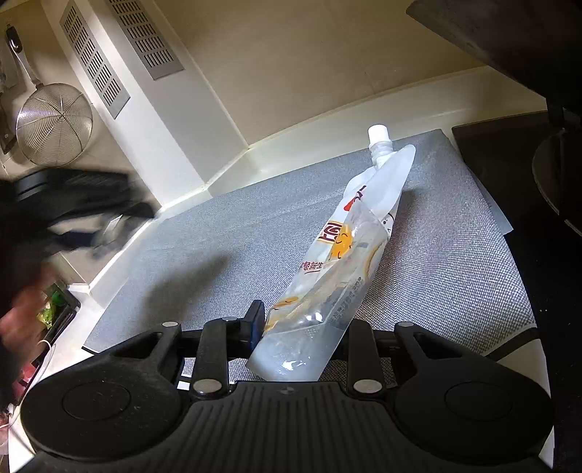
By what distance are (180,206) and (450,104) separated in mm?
494

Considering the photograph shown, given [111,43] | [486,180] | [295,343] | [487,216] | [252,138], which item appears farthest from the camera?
[252,138]

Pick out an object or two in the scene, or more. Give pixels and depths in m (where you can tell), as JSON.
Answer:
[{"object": "wire strainer", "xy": [54, 123]}, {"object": "black hob", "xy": [509, 153], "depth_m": 0.185}, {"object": "clear spouted pouch", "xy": [349, 247]}, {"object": "mat", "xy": [204, 254], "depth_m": 0.314}]

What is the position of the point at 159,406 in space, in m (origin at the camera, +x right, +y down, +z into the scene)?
(-0.028, 0.035, 0.047)

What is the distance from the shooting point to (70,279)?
1.478 ft

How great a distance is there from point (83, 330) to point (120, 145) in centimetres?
37.5

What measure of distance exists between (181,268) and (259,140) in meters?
0.31

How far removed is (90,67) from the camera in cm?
32.8

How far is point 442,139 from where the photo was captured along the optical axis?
8.91 inches

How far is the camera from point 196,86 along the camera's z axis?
1.423ft

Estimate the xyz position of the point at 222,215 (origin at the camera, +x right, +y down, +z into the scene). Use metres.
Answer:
(-0.093, -0.038, 0.365)

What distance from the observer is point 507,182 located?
16.3 cm

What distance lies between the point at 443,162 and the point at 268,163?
1.243 ft

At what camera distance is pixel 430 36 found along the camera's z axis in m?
0.28

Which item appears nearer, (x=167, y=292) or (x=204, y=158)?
(x=167, y=292)

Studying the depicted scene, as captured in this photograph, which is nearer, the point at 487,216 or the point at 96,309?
the point at 487,216

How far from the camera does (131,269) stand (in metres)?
0.42

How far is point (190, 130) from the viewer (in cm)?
42.0
